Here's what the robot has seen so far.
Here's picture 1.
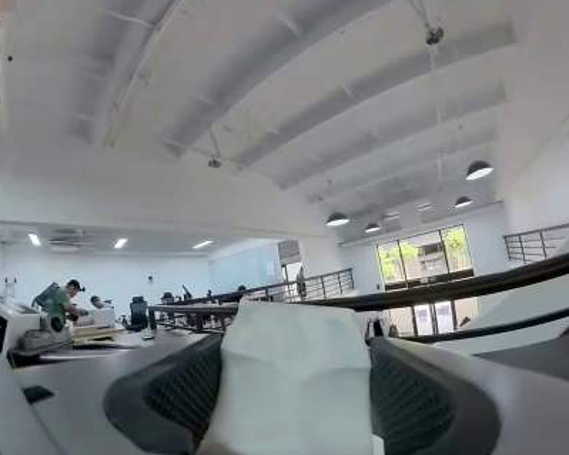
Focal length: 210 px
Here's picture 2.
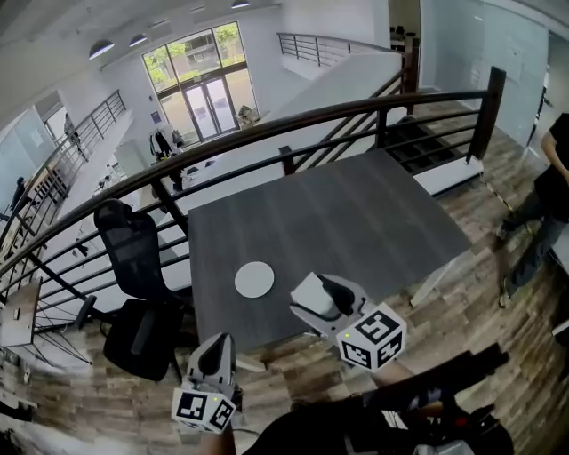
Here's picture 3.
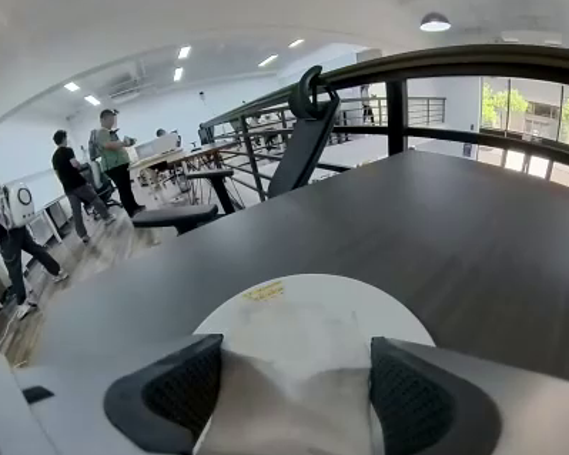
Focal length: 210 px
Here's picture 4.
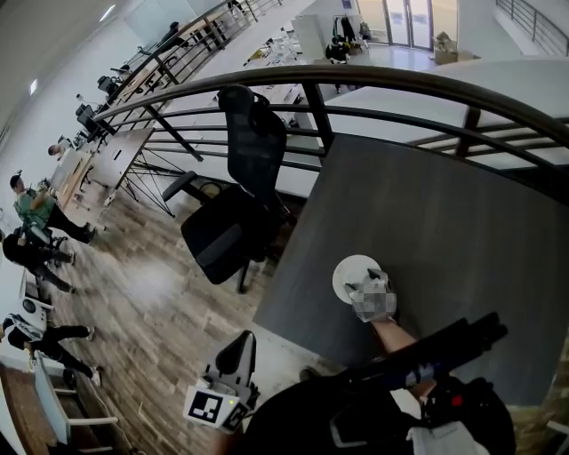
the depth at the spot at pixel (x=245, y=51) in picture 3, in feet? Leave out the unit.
18.6
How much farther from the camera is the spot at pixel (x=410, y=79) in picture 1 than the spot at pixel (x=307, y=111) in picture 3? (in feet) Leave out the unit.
6.9
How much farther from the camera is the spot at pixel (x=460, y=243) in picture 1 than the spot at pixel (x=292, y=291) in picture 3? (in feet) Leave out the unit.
18.6
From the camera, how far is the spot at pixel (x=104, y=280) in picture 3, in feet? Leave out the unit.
0.8
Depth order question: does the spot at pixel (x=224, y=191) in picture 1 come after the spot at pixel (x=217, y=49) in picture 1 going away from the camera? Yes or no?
yes
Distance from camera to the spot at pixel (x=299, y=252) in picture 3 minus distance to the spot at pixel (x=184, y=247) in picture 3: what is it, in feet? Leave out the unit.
-0.2
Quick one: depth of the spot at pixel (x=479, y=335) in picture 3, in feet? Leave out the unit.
0.3
